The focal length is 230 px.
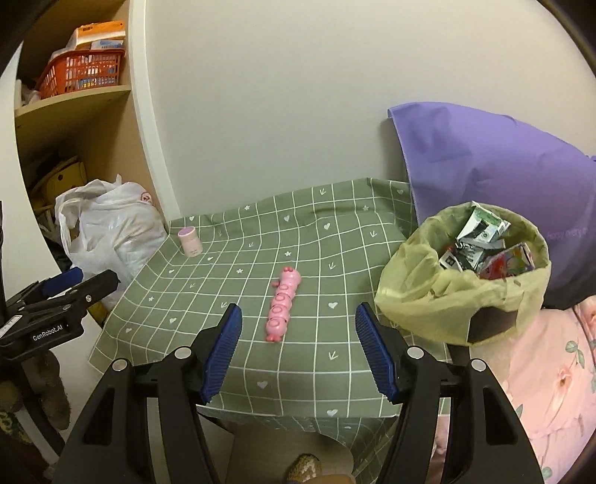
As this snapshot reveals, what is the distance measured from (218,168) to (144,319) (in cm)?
38.9

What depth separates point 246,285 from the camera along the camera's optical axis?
43.4 centimetres

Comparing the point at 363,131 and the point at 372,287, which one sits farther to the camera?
the point at 363,131

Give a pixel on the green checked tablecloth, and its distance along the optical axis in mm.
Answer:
(231, 283), 442 mm

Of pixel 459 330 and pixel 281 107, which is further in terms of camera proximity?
pixel 281 107

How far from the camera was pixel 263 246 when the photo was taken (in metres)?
0.54

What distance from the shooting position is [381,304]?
0.27 metres

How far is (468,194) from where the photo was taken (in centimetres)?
34.7

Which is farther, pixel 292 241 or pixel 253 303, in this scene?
pixel 292 241

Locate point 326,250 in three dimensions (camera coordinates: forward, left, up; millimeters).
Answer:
(470, -60, 2)

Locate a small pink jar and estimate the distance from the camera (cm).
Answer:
[190, 241], 52.7 cm

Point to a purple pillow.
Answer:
(495, 171)

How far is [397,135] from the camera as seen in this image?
0.44 meters

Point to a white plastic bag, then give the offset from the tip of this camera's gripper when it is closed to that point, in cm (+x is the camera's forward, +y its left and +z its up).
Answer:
(111,227), offset (24.6, 40.1, 8.9)

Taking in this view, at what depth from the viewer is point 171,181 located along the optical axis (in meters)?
0.55

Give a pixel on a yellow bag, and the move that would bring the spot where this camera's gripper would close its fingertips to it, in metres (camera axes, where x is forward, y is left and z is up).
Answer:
(428, 298), offset (0.101, -0.149, -0.017)

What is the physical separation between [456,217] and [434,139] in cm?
17.3

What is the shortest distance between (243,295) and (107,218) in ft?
1.17

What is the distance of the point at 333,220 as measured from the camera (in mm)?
492

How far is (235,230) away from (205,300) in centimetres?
22.3

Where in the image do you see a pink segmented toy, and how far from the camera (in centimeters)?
(281,303), 35.3 centimeters

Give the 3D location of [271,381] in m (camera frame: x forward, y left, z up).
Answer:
(0.272, 0.035, -0.173)

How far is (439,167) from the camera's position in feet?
1.22
